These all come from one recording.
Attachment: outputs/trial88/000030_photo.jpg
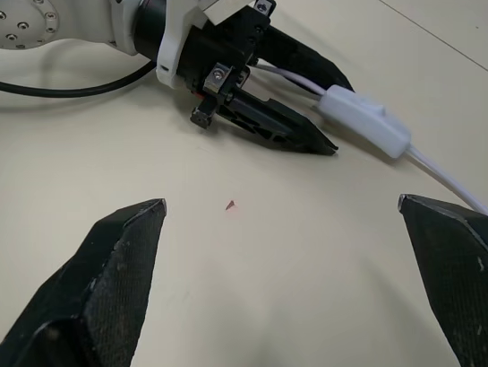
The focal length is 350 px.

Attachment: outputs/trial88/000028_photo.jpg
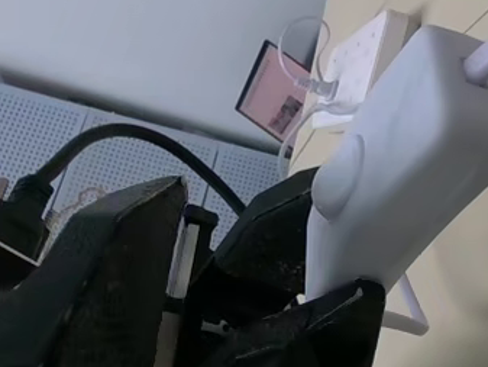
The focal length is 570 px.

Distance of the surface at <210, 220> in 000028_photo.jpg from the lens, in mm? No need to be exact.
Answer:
175 millimeters
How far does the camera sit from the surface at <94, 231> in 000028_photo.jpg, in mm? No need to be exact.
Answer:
75 millimeters
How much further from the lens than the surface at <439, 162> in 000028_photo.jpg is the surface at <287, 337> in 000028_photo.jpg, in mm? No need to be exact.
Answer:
27 millimeters
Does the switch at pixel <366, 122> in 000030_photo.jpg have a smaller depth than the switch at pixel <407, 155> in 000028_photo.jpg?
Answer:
Nope
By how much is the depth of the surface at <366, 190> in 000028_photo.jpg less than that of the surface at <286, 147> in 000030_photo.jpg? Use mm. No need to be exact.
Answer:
128 millimeters
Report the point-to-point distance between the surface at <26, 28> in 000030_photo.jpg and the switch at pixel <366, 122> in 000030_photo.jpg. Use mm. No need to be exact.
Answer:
201 millimeters
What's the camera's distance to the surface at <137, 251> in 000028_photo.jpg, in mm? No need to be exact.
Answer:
82 millimeters
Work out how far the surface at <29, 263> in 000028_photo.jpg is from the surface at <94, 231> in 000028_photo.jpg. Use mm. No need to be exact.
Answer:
97 millimeters
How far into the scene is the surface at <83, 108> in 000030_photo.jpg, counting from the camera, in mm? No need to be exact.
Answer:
232 millimeters
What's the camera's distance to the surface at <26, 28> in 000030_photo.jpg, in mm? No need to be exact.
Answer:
195 millimeters
